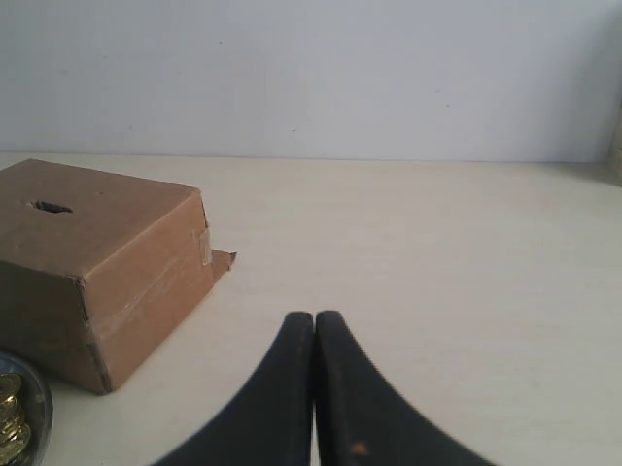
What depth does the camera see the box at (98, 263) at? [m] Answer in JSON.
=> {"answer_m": 0.306}
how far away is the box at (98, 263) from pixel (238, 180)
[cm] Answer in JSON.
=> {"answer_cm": 34.9}
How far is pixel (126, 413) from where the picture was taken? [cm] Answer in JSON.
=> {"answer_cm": 33.2}
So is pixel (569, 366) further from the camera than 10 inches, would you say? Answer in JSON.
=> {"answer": true}
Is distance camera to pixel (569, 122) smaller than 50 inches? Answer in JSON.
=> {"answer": true}
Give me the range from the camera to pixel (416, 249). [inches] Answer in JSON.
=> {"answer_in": 19.5}
